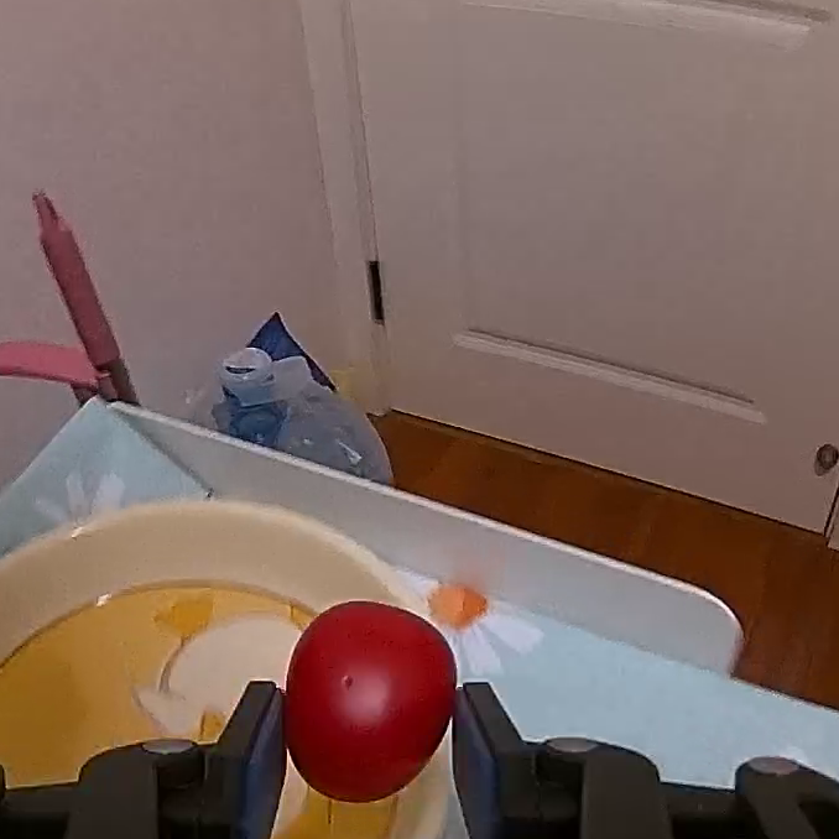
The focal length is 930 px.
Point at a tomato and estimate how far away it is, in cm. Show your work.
Position in the image: (373, 677)
Edge pixels: (350, 800), (385, 604)
Size in the image = √((385 - 350)² + (800 - 604)²) = 199 px
True size ≈ 3.2 cm
Distance from the camera = focal length · true size / size in the image = 930 · 3.2 / 199 = 15.0 cm
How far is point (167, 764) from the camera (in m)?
0.098
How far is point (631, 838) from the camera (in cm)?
7.8
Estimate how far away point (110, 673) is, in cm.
33.2
